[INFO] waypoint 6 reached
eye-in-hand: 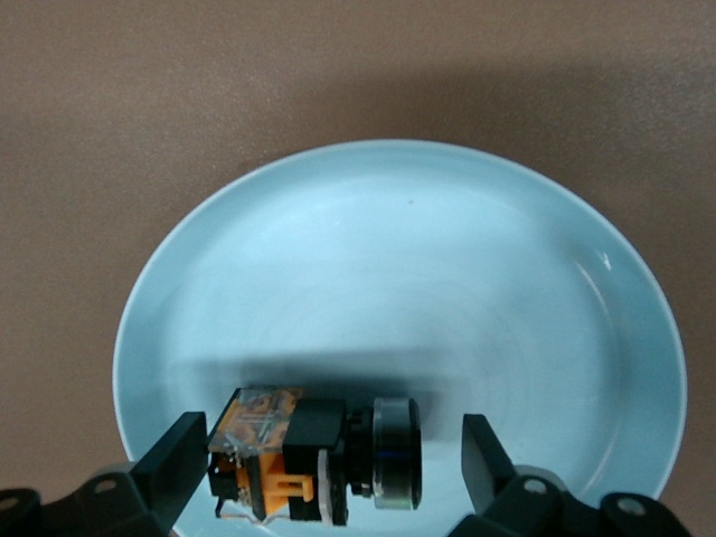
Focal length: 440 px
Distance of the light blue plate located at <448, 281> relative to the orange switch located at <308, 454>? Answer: 2.7 inches
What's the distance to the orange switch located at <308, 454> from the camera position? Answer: 5.0 inches
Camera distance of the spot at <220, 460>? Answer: 5.2 inches
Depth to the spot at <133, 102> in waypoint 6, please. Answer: 5.3 inches
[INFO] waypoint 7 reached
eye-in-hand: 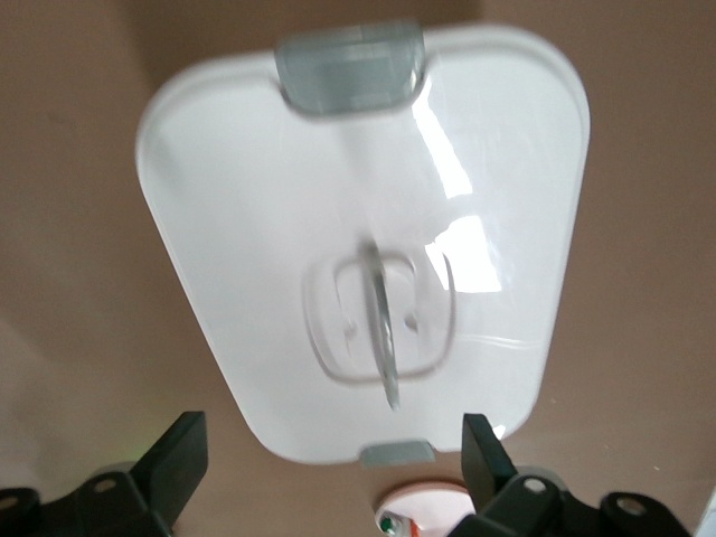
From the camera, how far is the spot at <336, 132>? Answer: 8.2 inches
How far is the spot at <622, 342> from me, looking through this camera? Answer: 20.8 inches
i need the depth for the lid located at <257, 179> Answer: 8.7 inches
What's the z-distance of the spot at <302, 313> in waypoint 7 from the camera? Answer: 11.0 inches
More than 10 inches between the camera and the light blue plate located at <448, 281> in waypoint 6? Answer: no
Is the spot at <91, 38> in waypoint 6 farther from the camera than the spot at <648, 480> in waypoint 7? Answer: no
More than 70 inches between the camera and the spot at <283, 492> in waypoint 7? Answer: no
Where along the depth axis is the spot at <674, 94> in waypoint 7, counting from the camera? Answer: 14.0 inches
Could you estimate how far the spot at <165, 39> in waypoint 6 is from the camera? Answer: 5.0 inches
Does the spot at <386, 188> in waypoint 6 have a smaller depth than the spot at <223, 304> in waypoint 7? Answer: yes
